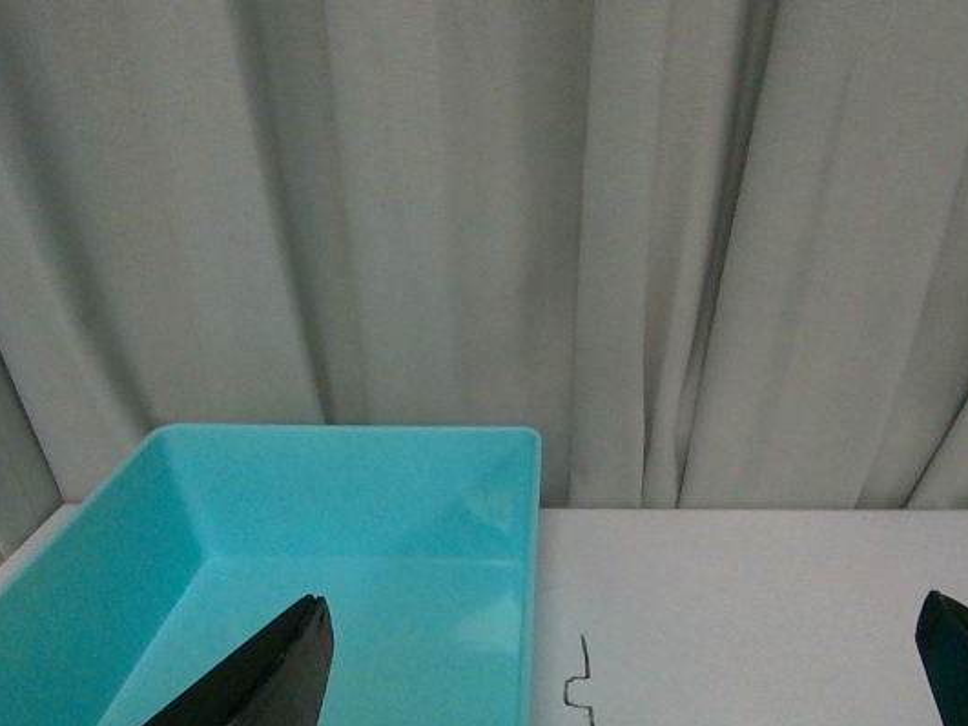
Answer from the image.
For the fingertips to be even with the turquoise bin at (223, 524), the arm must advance 318 mm.
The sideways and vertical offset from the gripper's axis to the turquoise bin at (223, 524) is 226 mm to the left and 217 mm down.
